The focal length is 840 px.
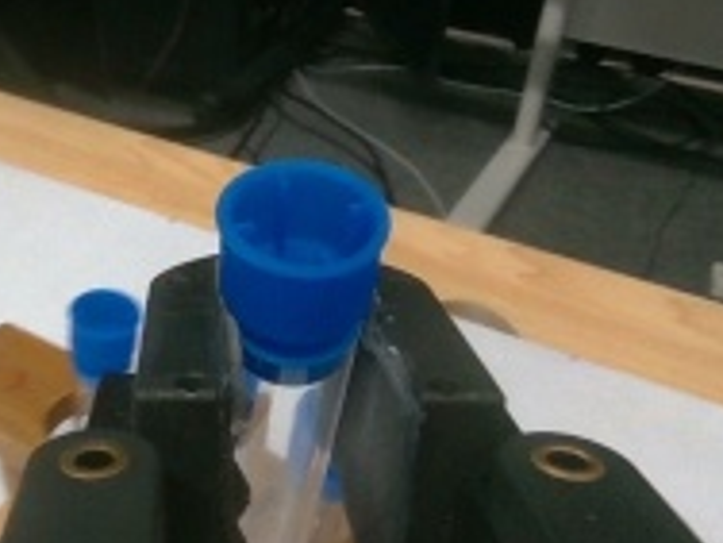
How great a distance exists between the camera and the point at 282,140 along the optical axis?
1791mm

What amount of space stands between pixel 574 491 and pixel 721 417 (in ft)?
1.03

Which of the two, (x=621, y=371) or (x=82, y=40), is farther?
(x=82, y=40)

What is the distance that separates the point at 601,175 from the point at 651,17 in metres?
0.31

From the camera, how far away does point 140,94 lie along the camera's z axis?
1.64 meters

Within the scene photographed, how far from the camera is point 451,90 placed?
79.96 inches

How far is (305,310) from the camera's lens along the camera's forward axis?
0.07 metres

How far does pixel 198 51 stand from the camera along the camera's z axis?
1630mm

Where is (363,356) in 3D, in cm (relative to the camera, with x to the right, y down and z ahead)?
(0.0, 0.9, 8.8)

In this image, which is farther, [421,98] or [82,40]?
[421,98]

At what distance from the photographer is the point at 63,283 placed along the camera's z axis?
37.6cm

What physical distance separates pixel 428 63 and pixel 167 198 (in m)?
1.30

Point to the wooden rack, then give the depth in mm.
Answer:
[1,387], 209 mm

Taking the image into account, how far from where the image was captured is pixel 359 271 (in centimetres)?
7.4

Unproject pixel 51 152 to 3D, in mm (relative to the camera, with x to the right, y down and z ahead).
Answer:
(-196, -76, 506)

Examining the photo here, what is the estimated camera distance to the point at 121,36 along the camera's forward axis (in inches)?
61.39

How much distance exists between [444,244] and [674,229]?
1.27 m

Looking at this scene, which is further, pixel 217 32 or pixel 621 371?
pixel 217 32
